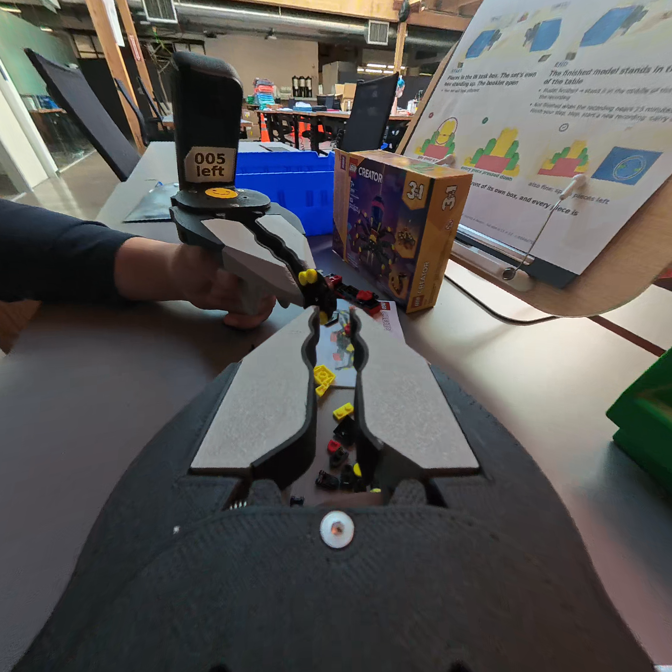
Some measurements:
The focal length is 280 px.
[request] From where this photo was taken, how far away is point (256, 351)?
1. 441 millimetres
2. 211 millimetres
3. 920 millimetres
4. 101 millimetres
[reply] 4. 101 millimetres
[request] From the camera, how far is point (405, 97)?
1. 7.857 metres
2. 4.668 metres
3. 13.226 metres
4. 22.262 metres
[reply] 2. 4.668 metres
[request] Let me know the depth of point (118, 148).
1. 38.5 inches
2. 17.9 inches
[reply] 1. 38.5 inches
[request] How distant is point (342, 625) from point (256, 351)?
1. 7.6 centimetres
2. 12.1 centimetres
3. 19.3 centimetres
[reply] 1. 7.6 centimetres
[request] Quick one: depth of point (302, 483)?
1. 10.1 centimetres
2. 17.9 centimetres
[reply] 2. 17.9 centimetres
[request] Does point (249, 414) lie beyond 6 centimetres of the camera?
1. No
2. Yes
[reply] 2. Yes
